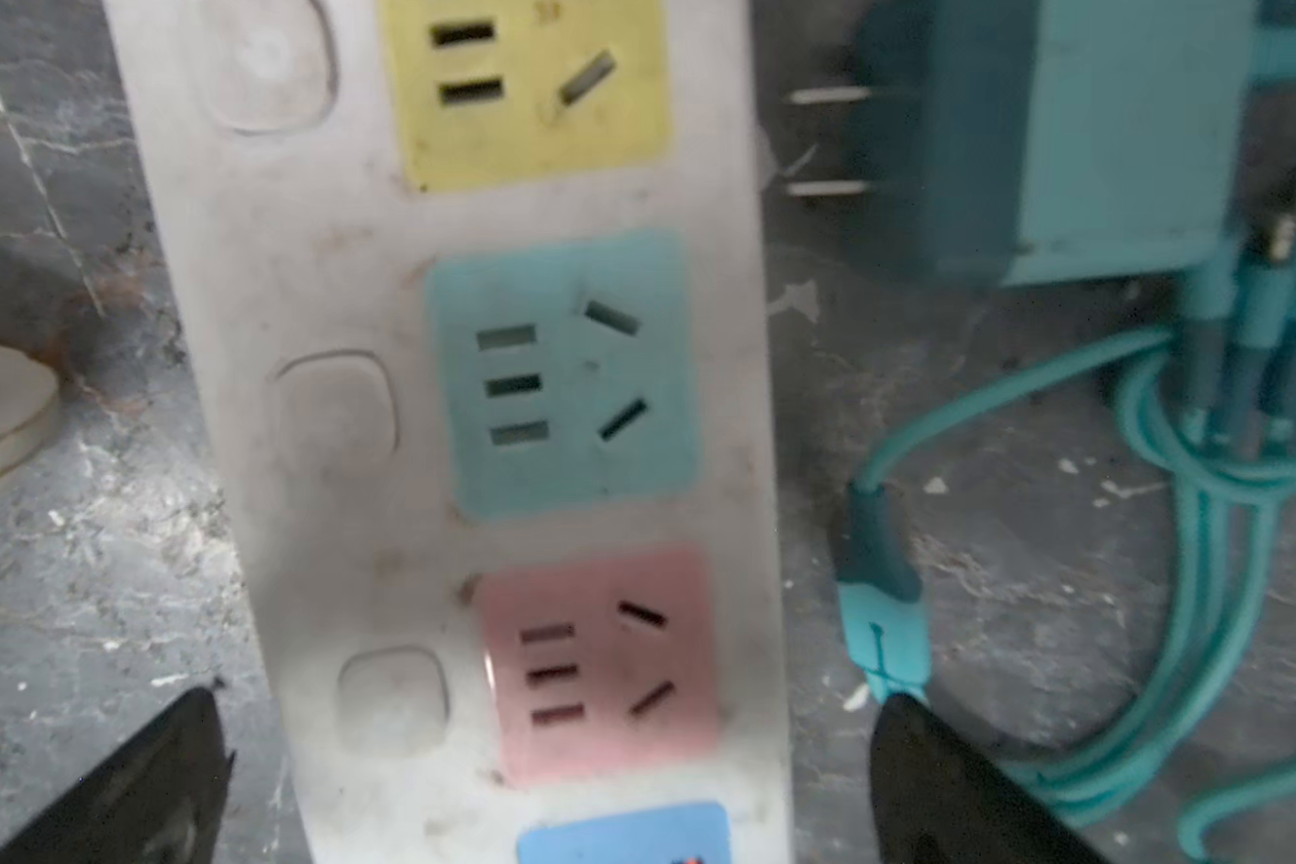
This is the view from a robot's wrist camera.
(1) Which side of the teal charger needs a block so the teal socket at 569,377 can't slide sideways into it, right or left, from the camera's view?
Solution: left
(2) To hide the teal charger, which half of the photo should you cover, the left or right?
Solution: right
